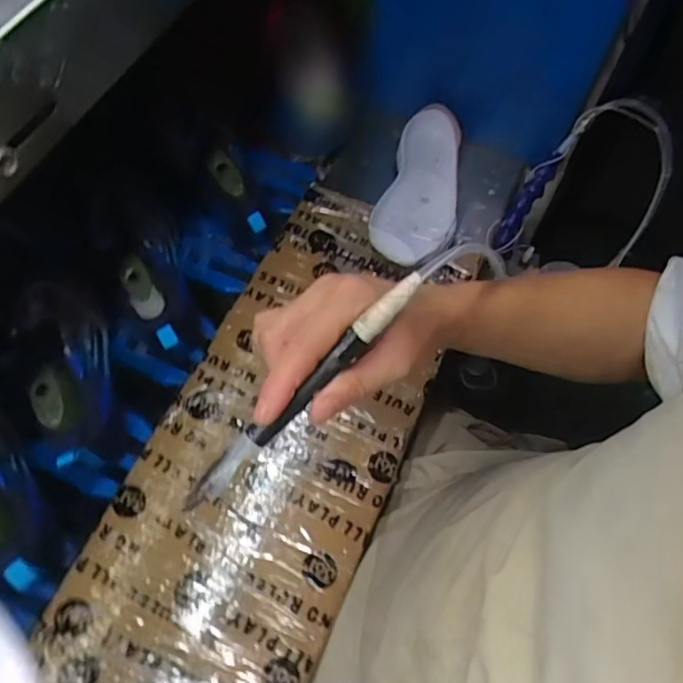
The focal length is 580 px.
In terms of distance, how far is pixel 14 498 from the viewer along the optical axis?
1.759 ft

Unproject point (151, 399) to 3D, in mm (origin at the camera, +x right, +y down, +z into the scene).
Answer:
(-278, 85, 841)

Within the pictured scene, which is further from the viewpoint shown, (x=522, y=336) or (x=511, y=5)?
(x=511, y=5)

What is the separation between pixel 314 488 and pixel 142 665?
0.690 feet

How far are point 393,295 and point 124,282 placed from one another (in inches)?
15.14

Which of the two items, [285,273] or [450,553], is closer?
[450,553]

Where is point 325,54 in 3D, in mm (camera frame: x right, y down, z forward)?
(-26, -484, 971)

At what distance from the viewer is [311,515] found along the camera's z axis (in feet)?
1.839

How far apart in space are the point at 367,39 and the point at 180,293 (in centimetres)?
53.9

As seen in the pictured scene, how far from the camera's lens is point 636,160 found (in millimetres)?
1375

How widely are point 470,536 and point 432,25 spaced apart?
0.810 meters

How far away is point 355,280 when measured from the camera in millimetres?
334

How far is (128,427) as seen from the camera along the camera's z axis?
63.7 cm

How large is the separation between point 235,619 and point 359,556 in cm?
12.5

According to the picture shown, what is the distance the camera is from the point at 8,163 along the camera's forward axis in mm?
345

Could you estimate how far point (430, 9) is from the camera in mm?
856

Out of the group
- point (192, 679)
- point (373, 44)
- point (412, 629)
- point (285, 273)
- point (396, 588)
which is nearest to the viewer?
point (412, 629)

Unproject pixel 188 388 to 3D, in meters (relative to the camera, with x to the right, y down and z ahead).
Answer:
(-0.162, 0.050, 0.611)

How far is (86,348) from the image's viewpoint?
625 mm

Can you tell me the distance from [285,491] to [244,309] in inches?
8.36

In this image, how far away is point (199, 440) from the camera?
0.586 metres

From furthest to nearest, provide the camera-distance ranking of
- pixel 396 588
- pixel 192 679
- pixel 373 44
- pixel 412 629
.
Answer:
pixel 373 44
pixel 192 679
pixel 396 588
pixel 412 629

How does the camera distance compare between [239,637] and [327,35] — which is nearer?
[239,637]
